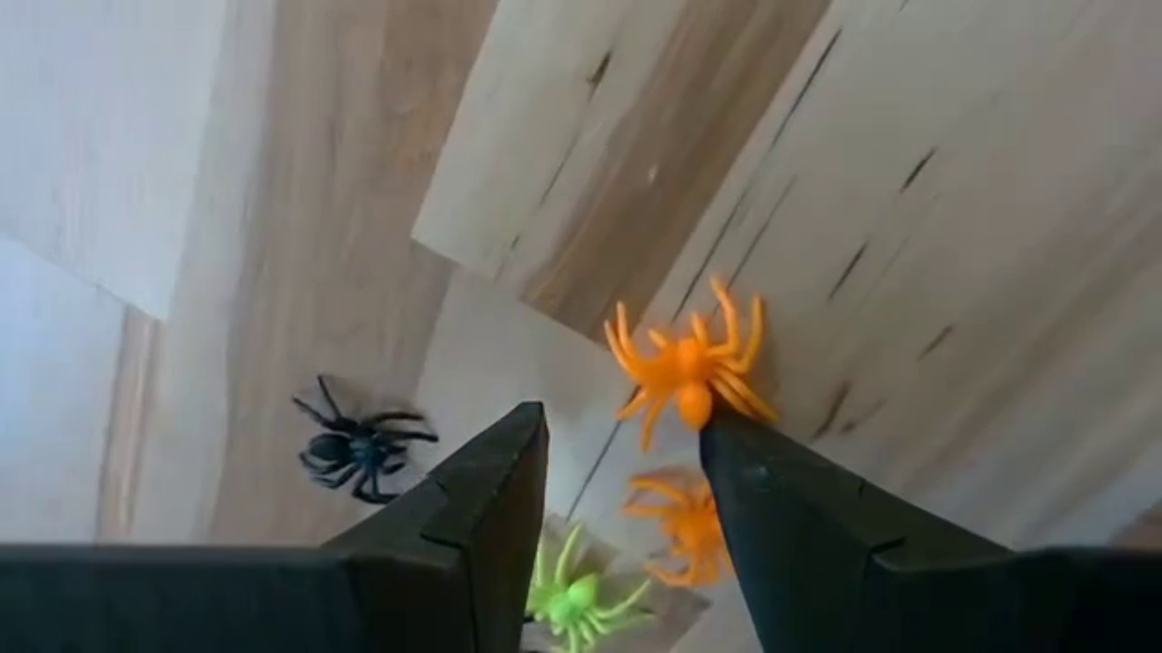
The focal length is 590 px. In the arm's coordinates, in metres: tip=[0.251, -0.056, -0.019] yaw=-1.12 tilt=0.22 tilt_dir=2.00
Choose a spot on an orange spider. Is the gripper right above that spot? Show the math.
Orange spider: at (689, 370)
Where the gripper would land: (639, 433)
Offset right in the picture: about 0.008 m
Offset up in the picture: about 0.015 m
Picture right, in the arm's axes = (cos(yaw), sin(yaw)) = (cos(-1.12), sin(-1.12)) = (0.436, -0.900)
Picture up, in the arm's axes = (-sin(yaw), cos(yaw)) = (0.900, 0.436)
Move = offset right * picture right + offset up * picture up = 0.008 * (0.436, -0.900) + 0.015 * (0.900, 0.436) = (0.017, -0.001) m
Target = tip + move = (0.251, -0.056) + (0.017, -0.001) = (0.268, -0.057) m
Length of the move = sqrt(0.017^2 + (-0.001)^2) = 0.017 m
Lined up (within 0.02 m)? 0.017 < 0.02, so yes
